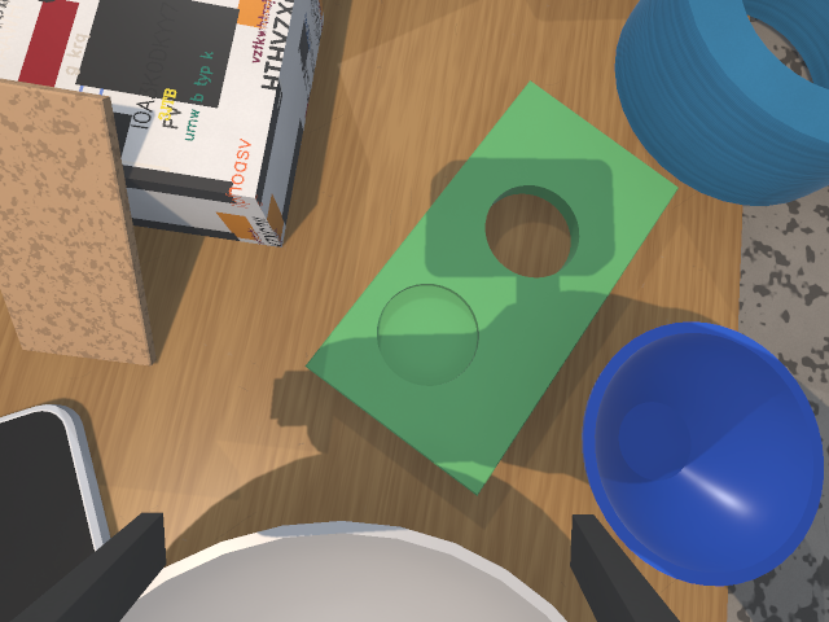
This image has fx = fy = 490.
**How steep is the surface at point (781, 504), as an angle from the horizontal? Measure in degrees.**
60°

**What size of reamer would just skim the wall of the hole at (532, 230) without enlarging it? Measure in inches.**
1.5 inches

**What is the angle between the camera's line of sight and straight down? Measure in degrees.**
12°

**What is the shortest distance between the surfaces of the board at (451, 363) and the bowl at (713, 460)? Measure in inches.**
0.6 inches

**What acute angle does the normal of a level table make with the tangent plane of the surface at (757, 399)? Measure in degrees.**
36°

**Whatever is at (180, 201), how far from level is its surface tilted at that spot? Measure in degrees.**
90°

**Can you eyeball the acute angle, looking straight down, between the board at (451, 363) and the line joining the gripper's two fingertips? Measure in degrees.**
54°

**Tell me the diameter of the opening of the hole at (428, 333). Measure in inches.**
1.5 inches

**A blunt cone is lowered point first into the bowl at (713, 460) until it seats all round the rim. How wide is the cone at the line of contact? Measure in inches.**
2.9 inches

